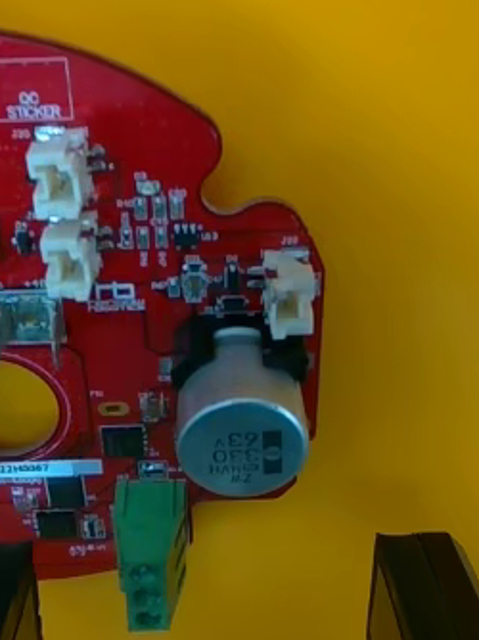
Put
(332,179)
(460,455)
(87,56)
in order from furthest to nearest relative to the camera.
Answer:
1. (460,455)
2. (332,179)
3. (87,56)

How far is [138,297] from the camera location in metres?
0.099

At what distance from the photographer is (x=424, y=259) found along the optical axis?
10.8 centimetres

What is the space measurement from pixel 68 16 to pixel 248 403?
0.174ft

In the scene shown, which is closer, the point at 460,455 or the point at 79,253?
the point at 79,253

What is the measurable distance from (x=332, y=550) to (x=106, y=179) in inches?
3.00

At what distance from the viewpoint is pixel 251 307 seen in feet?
0.329

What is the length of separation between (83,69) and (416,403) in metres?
0.071

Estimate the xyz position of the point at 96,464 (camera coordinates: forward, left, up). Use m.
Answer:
(0.115, 0.021, -0.021)

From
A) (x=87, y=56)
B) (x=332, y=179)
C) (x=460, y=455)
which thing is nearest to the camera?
(x=87, y=56)

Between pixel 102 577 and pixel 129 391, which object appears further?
pixel 102 577

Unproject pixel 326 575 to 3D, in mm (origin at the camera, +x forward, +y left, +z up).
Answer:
(134, -15, -42)

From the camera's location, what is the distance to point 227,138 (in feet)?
0.324

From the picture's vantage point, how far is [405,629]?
0.092 meters

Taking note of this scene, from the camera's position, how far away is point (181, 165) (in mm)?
89

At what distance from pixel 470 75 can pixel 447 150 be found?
1.0cm

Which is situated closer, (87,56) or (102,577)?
(87,56)

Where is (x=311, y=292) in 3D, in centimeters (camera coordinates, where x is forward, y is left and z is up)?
(9.4, -0.9, 0.4)

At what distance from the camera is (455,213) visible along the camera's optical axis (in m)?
0.105

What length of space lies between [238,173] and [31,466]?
5.3 centimetres

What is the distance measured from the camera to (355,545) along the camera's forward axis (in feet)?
0.431

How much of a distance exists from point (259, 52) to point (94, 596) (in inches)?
3.70

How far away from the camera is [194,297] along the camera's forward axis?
9.9cm
